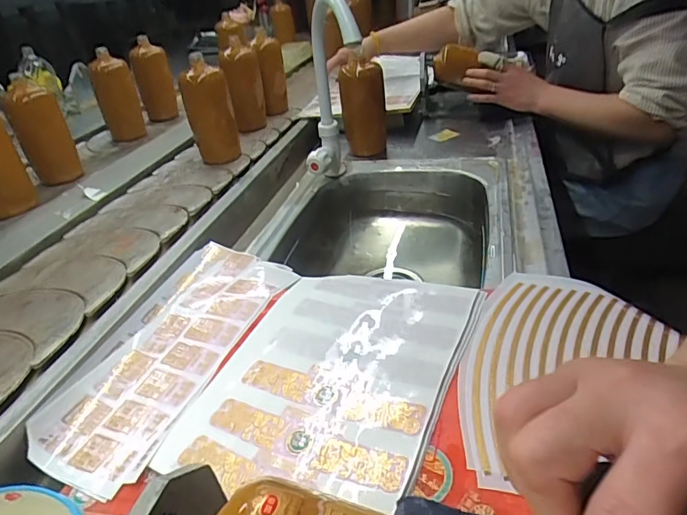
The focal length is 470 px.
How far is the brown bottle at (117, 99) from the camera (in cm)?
103.0
